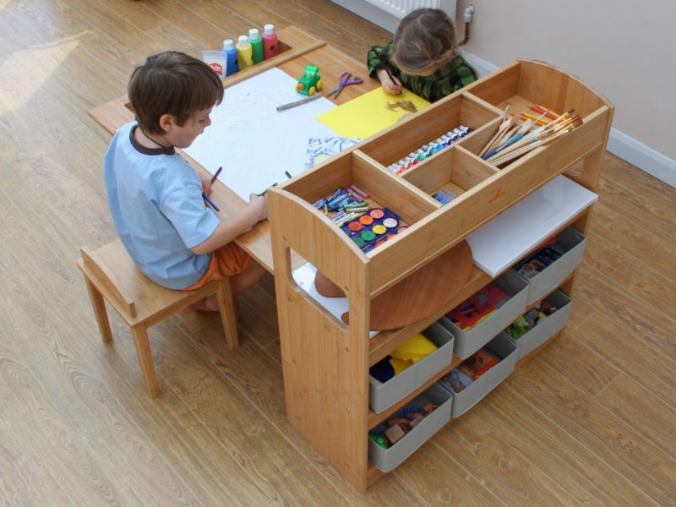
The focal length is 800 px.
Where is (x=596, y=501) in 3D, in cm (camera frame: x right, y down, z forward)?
(72, 69, 223)

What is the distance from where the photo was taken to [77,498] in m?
2.24

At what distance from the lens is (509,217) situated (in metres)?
2.09

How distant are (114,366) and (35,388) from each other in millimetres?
244

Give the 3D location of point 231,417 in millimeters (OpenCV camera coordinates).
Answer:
(-323, 500, 2441)

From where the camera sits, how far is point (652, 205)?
3113mm

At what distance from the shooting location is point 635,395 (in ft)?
8.18

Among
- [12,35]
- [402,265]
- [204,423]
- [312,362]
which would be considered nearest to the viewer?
[402,265]

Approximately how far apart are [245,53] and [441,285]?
46.0 inches

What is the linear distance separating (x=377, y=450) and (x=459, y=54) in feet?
3.94

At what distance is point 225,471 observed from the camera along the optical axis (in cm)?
231

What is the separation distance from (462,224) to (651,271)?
1.35m

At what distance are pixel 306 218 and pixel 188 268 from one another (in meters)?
0.68

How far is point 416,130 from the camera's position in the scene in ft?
6.77

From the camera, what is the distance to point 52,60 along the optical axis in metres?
3.88

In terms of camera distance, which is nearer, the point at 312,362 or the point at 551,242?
the point at 312,362

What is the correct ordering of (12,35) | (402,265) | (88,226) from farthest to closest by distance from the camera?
(12,35) → (88,226) → (402,265)

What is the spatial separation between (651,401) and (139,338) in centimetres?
157

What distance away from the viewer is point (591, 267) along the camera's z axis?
2.88 meters

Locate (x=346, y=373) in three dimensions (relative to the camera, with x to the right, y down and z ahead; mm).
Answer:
(19, 290, 1934)

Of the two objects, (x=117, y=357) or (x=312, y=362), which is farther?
(x=117, y=357)

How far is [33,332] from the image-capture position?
2664 millimetres

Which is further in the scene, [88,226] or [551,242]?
[88,226]
